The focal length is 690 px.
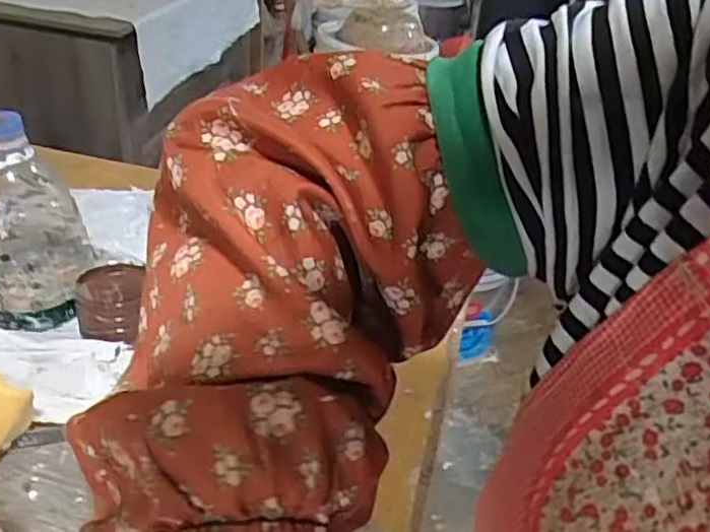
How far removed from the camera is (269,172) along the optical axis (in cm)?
22.1

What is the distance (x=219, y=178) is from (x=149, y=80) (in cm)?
146.4

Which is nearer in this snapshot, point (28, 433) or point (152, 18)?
point (28, 433)

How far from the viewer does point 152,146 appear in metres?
1.525

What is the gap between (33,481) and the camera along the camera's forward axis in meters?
0.436

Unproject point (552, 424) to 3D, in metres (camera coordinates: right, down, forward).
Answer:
(0.068, 0.055, 0.242)

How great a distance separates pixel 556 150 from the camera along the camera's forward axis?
22.0 centimetres

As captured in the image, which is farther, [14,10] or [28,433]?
[14,10]

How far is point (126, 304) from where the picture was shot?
0.527 meters

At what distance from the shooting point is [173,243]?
250mm

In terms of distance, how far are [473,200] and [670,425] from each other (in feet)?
0.296

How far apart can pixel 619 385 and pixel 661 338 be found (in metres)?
0.020

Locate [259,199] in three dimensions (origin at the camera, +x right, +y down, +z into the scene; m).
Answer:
(-0.031, -0.021, 0.222)

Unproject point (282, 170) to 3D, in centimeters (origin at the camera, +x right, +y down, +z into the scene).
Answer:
(-2.3, -3.1, 22.2)

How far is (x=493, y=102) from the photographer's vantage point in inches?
8.65

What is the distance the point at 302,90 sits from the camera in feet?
0.840

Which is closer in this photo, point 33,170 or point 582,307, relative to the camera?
point 582,307

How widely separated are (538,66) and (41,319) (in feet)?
1.582

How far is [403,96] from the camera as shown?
23.2 centimetres

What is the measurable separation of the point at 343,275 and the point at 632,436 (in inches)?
4.07

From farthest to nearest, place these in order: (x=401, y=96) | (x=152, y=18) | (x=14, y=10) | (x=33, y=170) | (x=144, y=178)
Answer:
(x=14, y=10), (x=152, y=18), (x=144, y=178), (x=33, y=170), (x=401, y=96)

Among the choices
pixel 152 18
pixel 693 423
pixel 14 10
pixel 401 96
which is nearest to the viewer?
pixel 693 423

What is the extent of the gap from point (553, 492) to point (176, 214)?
0.162 m
